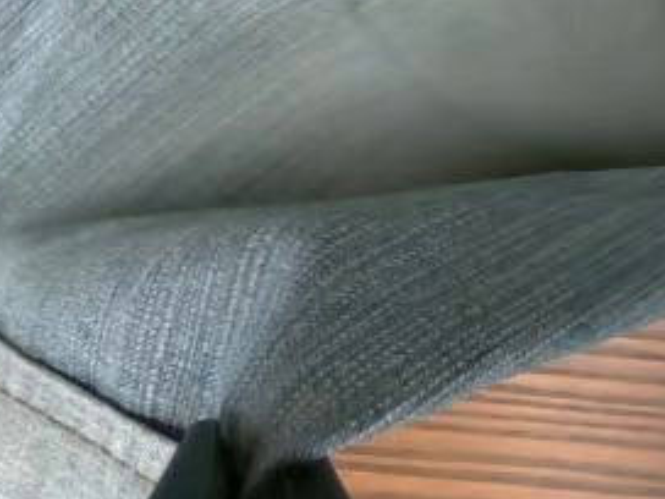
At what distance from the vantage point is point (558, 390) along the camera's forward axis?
243 millimetres

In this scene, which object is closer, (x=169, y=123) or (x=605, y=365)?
(x=169, y=123)

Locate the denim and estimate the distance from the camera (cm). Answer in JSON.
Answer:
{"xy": [331, 33], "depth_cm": 16.3}

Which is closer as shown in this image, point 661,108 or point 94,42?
point 94,42

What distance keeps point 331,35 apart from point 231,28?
2.1 centimetres

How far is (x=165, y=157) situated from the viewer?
176mm

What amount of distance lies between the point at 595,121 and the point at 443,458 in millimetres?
124

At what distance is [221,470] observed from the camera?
0.265 feet

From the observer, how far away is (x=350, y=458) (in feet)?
0.840

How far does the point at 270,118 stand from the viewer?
0.174m

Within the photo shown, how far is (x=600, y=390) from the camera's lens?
24.4 centimetres

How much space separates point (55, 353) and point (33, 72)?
64mm

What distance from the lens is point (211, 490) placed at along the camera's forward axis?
0.250 feet

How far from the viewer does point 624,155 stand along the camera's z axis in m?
0.187

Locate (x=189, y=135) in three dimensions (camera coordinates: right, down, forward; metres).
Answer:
(-0.032, -0.025, 0.174)

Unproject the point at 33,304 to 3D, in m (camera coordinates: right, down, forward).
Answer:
(-0.070, 0.013, 0.180)

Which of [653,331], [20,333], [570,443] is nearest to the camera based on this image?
[20,333]

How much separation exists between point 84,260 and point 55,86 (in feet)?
0.138
